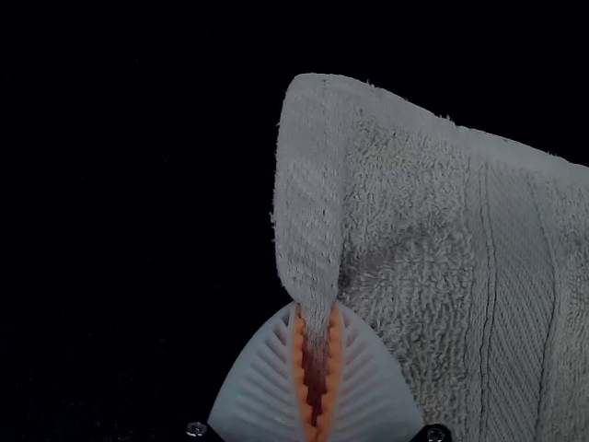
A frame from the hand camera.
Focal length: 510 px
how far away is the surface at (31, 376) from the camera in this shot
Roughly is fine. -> 12 centimetres
